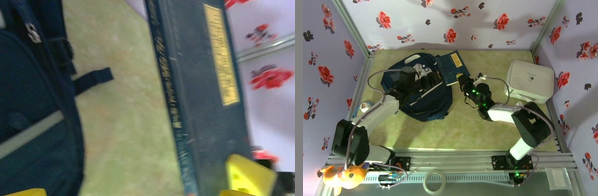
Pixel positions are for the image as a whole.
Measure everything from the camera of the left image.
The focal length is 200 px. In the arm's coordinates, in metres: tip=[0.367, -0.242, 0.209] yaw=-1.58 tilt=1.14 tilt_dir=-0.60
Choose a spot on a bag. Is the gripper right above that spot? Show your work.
Bag: pixel (16, 129)
Where the gripper would land: (18, 188)
Offset right in the image ≈ -0.013 m
Offset up in the image ≈ 0.049 m
Image right, in the arm's axes = (cos(yaw), sin(yaw)) = (cos(-1.58), sin(-1.58)) = (-0.009, -1.000)
Image up, in the arm's axes = (-sin(yaw), cos(yaw)) = (1.000, -0.009)
Move = offset right * image right + offset up * image up = -0.013 * (-0.009, -1.000) + 0.049 * (1.000, -0.009) = (0.049, 0.013) m
Target = tip + move = (0.367, -0.242) + (0.049, 0.013) = (0.416, -0.229) m
Distance to move = sqrt(0.049^2 + 0.013^2) = 0.051 m
Lined up (within 0.02 m)? 0.051 >= 0.02, so no
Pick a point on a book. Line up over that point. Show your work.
Book: pixel (207, 129)
Where the gripper would land: (18, 188)
Offset right in the image ≈ 0.064 m
Offset up in the image ≈ 0.042 m
Image right, in the arm's axes = (cos(yaw), sin(yaw)) = (cos(-1.58), sin(-1.58)) = (-0.009, -1.000)
Image up, in the arm's axes = (-sin(yaw), cos(yaw)) = (1.000, -0.009)
Move = offset right * image right + offset up * image up = 0.064 * (-0.009, -1.000) + 0.042 * (1.000, -0.009) = (0.041, -0.064) m
Target = tip + move = (0.367, -0.242) + (0.041, -0.064) = (0.408, -0.306) m
Distance to move = sqrt(0.041^2 + (-0.064)^2) = 0.076 m
Lined up already (within 0.02 m)? 0.076 >= 0.02, so no
